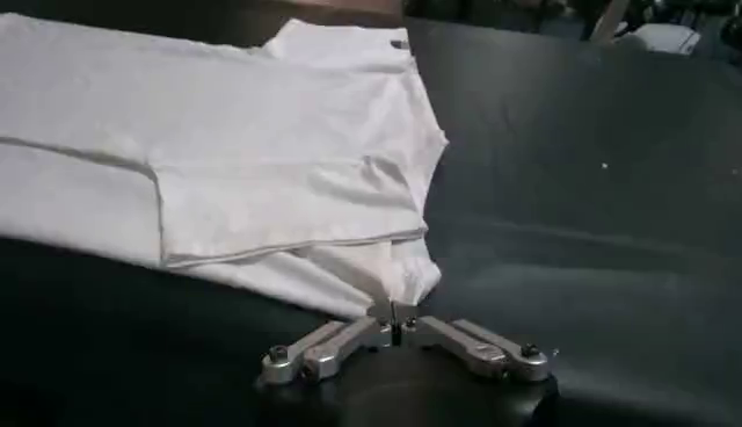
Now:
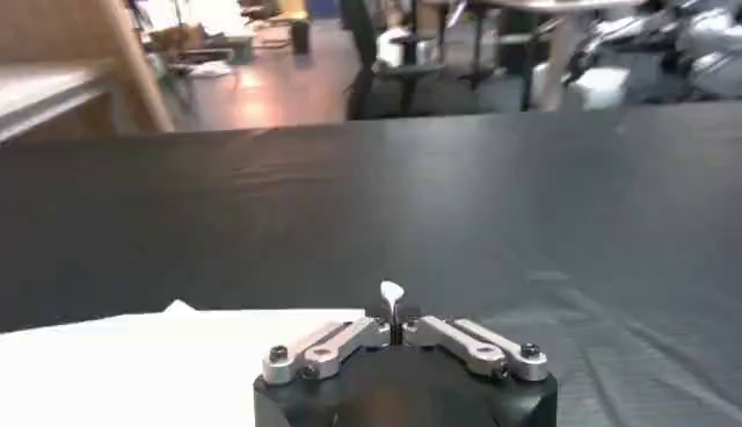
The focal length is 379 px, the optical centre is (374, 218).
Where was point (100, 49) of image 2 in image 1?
out of view
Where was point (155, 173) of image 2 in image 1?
[262, 27]
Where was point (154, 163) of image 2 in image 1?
[260, 20]
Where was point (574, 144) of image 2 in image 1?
[558, 62]
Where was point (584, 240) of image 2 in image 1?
[527, 111]
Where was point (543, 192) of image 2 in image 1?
[518, 84]
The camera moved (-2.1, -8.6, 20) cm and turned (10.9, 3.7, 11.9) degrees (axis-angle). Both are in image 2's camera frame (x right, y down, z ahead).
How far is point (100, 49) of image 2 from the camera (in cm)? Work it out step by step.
In image 1: out of view, so can't triangulate
Depth ≈ 108.7 cm
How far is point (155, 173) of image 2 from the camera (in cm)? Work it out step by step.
In image 1: (262, 27)
Lens distortion: small
With the camera's turn undone = (262, 27) rotated by (-10.9, -3.7, -11.9) degrees = (215, 134)
Disparity in x = 215 - 155 = 60 px
Pixels from centre = 215 - 374 = -159 px
Depth = (focal length × move right - pixels from centre × move ahead) / disparity = (379 × (-2.1) - (-159) × 20) / 60 = (-795.9 - (-3180)) / 60 = 2384.1 / 60 = 39.7 cm
